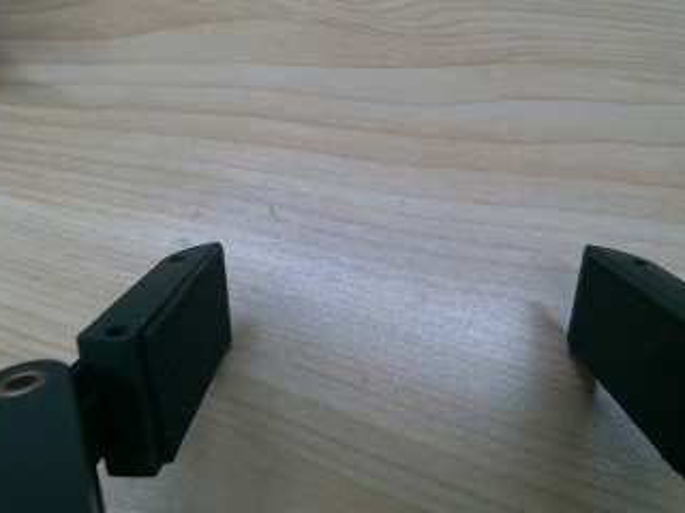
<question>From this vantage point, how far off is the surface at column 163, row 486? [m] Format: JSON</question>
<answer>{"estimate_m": 0.089}</answer>
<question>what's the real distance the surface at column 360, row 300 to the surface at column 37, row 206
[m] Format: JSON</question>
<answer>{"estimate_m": 0.086}</answer>
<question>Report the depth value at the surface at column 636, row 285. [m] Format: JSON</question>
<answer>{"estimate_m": 0.070}</answer>
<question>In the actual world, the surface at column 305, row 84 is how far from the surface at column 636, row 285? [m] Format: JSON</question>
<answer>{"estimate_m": 0.104}</answer>
